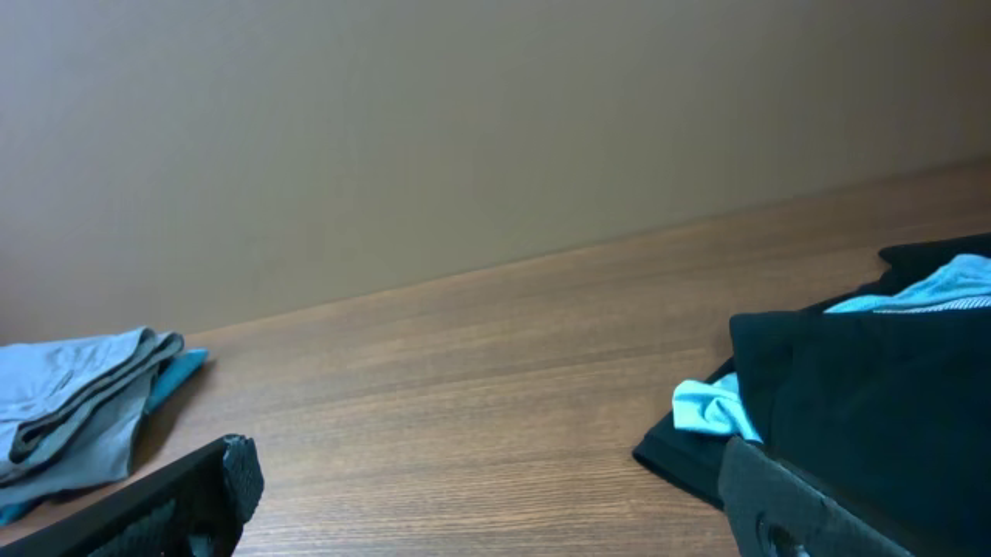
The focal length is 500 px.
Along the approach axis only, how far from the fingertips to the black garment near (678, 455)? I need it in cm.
roughly 15.3 centimetres
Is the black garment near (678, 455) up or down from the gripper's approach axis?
down
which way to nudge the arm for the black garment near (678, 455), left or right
right
